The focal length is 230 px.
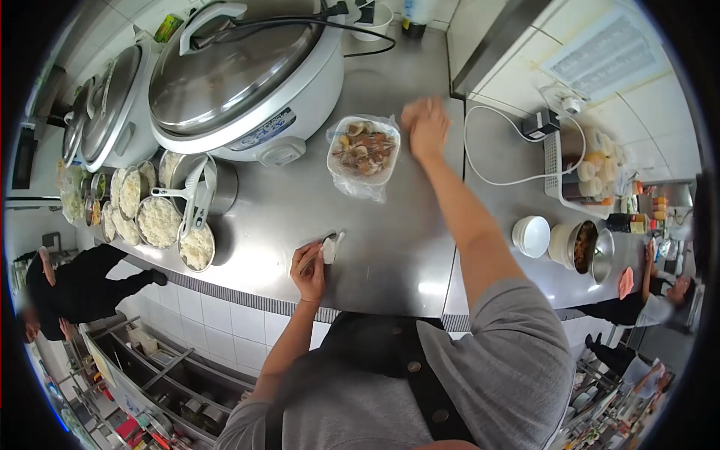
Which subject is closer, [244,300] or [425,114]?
[425,114]

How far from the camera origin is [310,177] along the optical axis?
553mm

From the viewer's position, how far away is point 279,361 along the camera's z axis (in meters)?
0.41

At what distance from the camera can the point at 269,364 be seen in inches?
15.83

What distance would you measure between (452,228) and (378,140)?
257 millimetres

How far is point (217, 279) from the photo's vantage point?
56.2 centimetres

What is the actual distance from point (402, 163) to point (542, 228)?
0.42m

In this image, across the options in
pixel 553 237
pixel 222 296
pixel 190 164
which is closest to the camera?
pixel 190 164

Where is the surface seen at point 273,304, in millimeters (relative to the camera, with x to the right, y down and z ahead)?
(-653, 591, 1579)

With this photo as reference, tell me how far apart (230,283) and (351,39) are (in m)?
0.83

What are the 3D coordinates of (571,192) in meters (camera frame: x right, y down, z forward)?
(0.591, -0.093, 0.439)

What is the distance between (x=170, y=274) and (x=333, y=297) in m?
1.88

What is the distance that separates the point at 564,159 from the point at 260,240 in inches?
34.18

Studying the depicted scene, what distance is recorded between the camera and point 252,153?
415mm

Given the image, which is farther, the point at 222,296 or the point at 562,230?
the point at 222,296

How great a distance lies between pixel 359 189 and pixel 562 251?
1.988 feet

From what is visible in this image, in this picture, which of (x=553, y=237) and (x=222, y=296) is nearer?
(x=553, y=237)

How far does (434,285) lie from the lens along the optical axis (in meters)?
0.56

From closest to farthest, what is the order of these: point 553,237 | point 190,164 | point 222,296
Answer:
point 190,164
point 553,237
point 222,296

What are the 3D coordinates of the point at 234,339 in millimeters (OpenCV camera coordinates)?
(-1048, 944, 1541)

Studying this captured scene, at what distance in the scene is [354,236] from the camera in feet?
1.84

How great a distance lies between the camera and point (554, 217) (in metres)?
0.55

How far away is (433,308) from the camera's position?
562 millimetres
